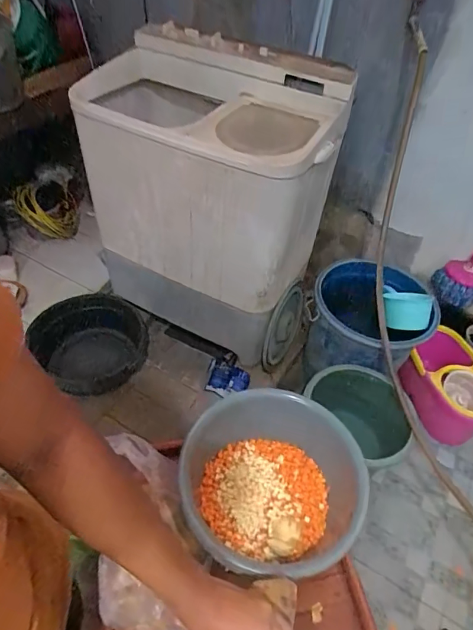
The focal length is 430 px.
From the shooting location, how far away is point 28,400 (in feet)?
1.08

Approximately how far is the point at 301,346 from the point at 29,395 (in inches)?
47.45

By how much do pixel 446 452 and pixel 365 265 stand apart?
2.438 feet

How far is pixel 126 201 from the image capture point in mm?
1219

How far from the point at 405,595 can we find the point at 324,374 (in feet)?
2.18

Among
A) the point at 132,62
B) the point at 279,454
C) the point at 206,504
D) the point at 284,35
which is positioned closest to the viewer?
the point at 206,504

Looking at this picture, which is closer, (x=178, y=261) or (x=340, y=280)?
(x=178, y=261)

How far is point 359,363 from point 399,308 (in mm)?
271

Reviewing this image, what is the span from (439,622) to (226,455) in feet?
2.97

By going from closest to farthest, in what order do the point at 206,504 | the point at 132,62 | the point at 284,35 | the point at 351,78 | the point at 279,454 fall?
the point at 206,504, the point at 279,454, the point at 351,78, the point at 132,62, the point at 284,35

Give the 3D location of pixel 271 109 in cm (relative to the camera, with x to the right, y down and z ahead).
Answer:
(9.5, -55.5, 115.4)

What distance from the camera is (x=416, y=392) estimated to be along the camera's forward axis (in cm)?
156.7

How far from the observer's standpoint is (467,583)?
1.27 meters

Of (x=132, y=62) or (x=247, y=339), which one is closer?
(x=132, y=62)

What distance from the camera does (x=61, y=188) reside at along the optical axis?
1948 millimetres

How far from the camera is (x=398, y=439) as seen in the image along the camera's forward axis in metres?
1.30

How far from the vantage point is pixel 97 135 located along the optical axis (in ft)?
3.65

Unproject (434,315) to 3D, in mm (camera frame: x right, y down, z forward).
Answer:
(668, 1, 1438)

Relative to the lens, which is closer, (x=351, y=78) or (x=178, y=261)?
(x=351, y=78)

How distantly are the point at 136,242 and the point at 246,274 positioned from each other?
36.9 centimetres

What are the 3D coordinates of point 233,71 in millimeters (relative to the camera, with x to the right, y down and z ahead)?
(-8, -634, 1113)

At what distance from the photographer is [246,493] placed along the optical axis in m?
0.76

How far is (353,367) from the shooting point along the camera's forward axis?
4.562 ft
